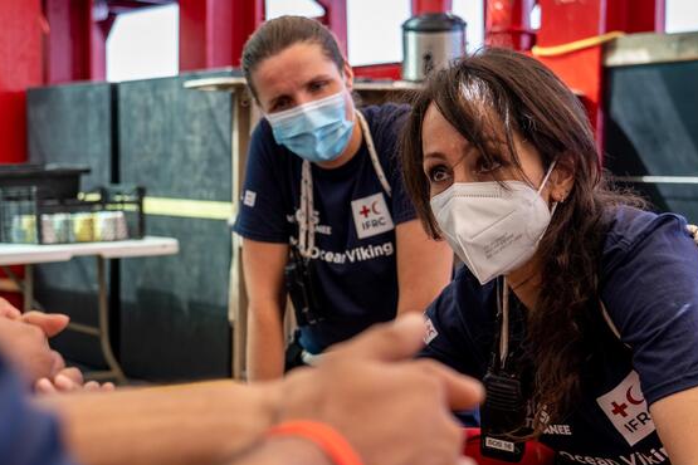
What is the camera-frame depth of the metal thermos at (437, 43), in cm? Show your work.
Edges: (423, 13), (423, 80)
True span across the line of sight ≈ 30.6 cm
Apparent span = 80 − 13 = 67 px
Focal length ≈ 1030 px
Depth = focal length × true span / apparent span = 1030 × 30.6 / 67 = 470.4 cm
